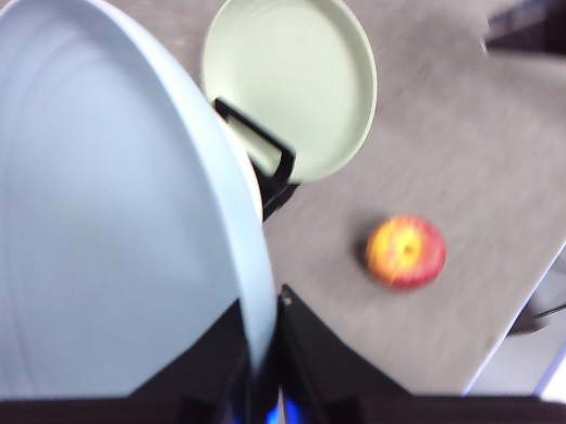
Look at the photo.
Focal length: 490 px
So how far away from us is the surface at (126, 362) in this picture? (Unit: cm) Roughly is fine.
about 17cm

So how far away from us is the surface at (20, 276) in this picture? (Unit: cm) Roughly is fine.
about 21cm

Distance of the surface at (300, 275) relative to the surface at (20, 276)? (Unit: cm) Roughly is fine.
about 33cm

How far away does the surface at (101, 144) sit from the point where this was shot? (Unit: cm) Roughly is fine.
about 17cm

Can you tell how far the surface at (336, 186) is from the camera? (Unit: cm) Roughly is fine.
about 56cm

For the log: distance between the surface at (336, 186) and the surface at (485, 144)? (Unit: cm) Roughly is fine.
about 19cm

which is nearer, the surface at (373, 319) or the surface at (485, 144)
the surface at (373, 319)

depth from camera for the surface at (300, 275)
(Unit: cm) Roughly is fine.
about 51cm

